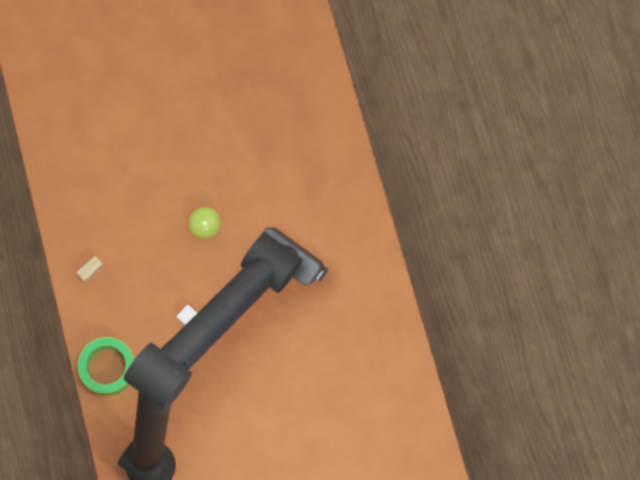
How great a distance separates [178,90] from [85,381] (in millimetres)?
623

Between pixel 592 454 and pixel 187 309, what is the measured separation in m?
1.230

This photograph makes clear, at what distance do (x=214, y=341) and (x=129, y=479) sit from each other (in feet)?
1.866

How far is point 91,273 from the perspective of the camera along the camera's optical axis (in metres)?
2.806

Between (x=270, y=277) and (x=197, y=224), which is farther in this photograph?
(x=197, y=224)

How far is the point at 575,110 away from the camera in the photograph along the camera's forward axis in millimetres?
3712

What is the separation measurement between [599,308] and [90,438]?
142.4 centimetres

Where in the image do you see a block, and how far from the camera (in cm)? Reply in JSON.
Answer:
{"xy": [90, 269], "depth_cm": 280.8}

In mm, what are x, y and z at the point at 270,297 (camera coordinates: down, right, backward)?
(113, -97, -2828)

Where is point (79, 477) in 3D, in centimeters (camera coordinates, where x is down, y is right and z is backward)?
(57.2, -57.9, -347.3)

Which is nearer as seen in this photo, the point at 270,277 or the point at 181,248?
the point at 270,277

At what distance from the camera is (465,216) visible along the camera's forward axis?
3.641 meters

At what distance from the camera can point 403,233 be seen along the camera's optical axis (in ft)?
11.902

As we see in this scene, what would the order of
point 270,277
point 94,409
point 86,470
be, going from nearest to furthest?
point 270,277, point 94,409, point 86,470

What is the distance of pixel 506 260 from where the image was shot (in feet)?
11.863

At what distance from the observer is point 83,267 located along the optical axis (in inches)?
110.57

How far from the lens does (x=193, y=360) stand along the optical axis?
2218 mm

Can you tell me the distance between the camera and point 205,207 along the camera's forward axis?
9.273 feet
